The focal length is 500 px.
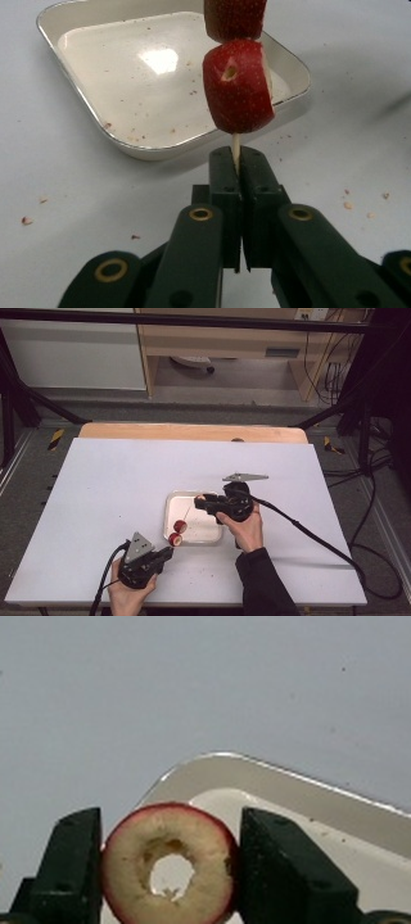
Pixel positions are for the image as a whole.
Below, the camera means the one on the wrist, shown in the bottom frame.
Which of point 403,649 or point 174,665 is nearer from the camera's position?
point 403,649

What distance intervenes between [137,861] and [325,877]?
1.19 inches

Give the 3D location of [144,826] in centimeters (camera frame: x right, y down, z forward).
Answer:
(-1.0, 1.0, 8.3)

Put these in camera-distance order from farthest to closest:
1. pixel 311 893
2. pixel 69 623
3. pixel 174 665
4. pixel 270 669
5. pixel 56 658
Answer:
1. pixel 69 623
2. pixel 56 658
3. pixel 174 665
4. pixel 270 669
5. pixel 311 893

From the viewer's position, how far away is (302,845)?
0.275ft

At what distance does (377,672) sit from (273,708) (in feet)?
0.17

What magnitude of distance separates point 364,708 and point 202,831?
0.18 metres

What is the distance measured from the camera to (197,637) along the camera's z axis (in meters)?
0.33

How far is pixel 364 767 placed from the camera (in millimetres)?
228

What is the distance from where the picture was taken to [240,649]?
1.017ft

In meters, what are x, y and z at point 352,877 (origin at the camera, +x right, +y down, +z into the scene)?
(0.054, 0.040, 0.192)

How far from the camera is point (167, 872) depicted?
216 mm

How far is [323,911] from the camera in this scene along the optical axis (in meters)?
0.07

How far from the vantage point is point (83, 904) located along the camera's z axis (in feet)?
0.22

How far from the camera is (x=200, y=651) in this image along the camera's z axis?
323mm

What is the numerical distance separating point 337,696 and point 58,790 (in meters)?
0.16

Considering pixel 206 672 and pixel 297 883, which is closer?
pixel 297 883

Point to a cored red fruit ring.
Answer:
(167, 874)
